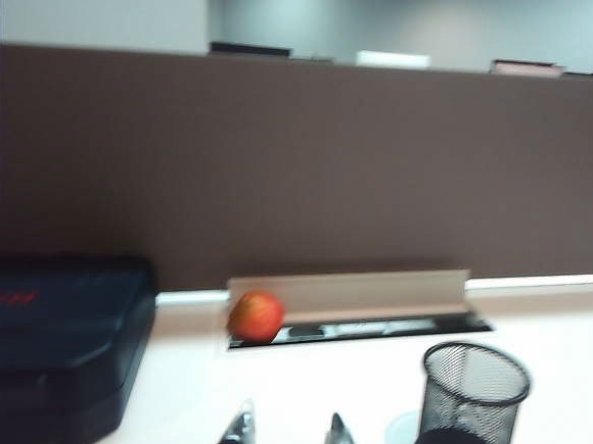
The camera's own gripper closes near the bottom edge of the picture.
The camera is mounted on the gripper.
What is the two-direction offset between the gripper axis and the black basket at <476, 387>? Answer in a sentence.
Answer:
The alignment correction needed for the black basket at <476, 387> in the gripper's own frame is 140 millimeters right and 248 millimeters down.
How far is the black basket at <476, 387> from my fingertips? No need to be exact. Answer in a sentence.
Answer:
The black basket at <476, 387> is located 382 millimeters from the end effector's fingertips.
